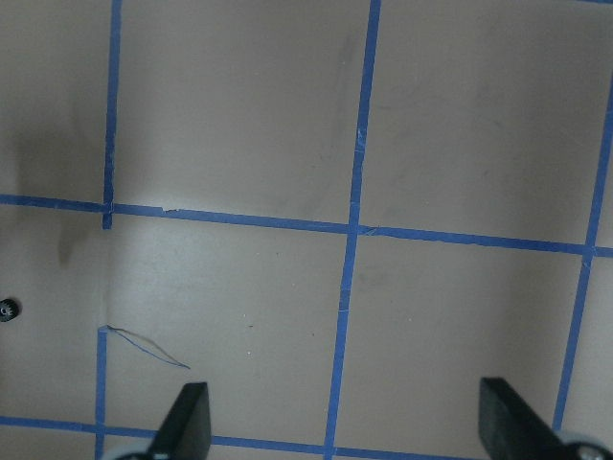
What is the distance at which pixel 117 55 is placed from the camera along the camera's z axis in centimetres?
42.6

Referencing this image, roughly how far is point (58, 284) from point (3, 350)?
98mm

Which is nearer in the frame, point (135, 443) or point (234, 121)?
point (234, 121)

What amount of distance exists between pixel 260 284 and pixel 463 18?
32.2 cm

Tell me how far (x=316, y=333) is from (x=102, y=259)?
23.2cm

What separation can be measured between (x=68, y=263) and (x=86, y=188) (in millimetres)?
80

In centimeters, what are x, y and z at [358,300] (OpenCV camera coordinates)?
(5.1, 7.2, 45.7)

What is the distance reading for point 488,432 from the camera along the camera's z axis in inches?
5.45

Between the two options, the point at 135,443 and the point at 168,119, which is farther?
the point at 135,443

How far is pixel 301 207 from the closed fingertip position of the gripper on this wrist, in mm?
296

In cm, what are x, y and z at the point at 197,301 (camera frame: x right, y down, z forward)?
(-11.4, 7.3, 45.9)

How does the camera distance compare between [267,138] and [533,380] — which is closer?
[267,138]

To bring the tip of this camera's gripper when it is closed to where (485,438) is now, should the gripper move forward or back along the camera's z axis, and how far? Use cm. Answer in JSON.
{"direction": "back", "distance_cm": 2.0}

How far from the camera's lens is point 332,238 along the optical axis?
44.8 centimetres

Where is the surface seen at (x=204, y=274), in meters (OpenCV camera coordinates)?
(-0.106, 0.045, 0.455)

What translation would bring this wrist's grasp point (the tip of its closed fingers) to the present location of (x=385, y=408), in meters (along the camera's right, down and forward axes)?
(0.070, 0.132, 0.312)

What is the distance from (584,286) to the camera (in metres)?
0.452

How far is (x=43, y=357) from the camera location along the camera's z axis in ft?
1.539

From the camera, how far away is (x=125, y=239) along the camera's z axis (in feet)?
1.478

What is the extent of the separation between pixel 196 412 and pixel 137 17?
16.07 inches

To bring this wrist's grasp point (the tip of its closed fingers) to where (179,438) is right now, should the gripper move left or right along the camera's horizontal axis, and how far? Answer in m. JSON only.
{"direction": "left", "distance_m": 0.045}

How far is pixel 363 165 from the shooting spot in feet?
1.437

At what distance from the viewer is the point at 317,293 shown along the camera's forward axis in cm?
45.6

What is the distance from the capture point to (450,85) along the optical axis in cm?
42.7

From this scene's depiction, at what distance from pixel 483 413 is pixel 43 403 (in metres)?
0.494
